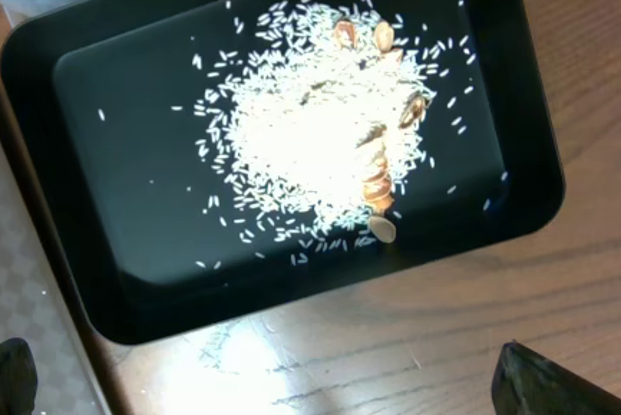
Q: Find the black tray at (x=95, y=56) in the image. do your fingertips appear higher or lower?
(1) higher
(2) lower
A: (2) lower
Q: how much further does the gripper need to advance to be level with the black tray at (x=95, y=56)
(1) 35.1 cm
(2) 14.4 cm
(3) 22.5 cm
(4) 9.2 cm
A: (3) 22.5 cm
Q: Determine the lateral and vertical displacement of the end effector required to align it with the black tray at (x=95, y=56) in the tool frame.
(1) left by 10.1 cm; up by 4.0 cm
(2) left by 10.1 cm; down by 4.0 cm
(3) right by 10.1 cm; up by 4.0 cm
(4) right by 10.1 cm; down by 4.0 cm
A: (1) left by 10.1 cm; up by 4.0 cm
